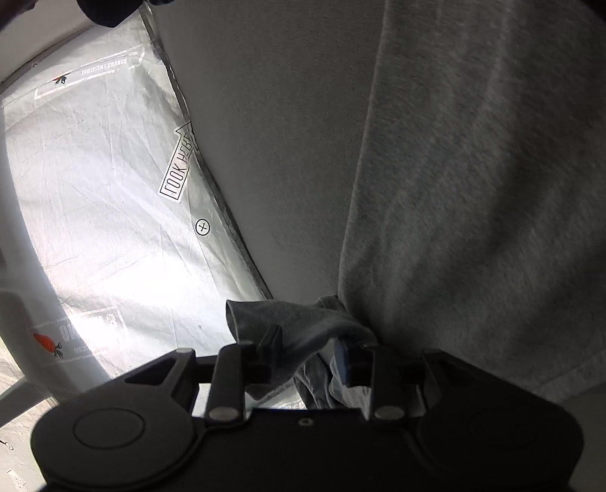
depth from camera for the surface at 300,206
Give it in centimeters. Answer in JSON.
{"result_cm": 21.8}
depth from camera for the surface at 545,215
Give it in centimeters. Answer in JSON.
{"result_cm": 6.2}
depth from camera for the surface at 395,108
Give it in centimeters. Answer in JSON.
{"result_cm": 9.4}
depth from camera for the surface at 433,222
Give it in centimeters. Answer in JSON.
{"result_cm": 10.2}
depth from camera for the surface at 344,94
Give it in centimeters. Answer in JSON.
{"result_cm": 11.6}
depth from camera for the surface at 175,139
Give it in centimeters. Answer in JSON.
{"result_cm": 43.7}
